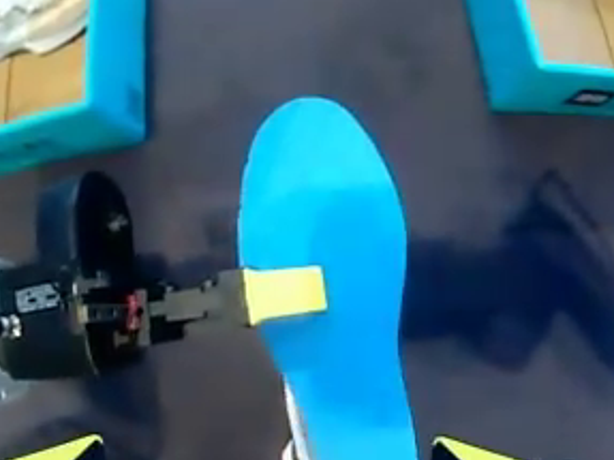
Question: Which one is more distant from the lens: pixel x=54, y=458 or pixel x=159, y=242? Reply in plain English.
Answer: I'd go with pixel x=159, y=242.

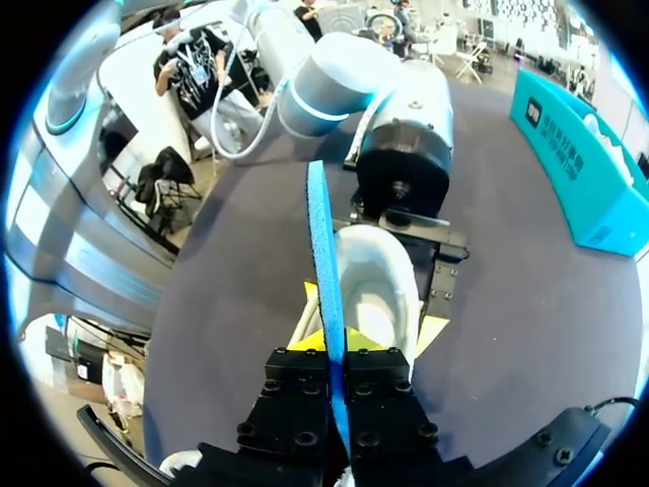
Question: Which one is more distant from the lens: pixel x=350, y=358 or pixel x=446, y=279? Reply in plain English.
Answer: I'd go with pixel x=446, y=279.

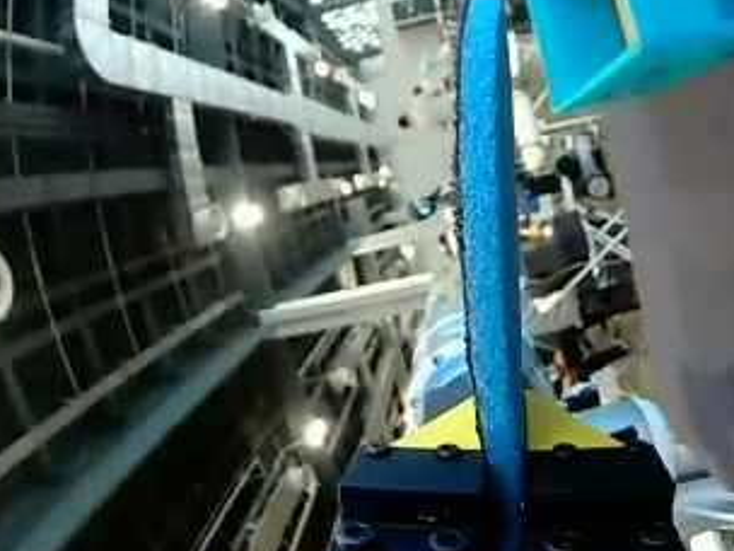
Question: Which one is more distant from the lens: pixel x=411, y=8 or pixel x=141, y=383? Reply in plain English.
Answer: I'd go with pixel x=411, y=8.

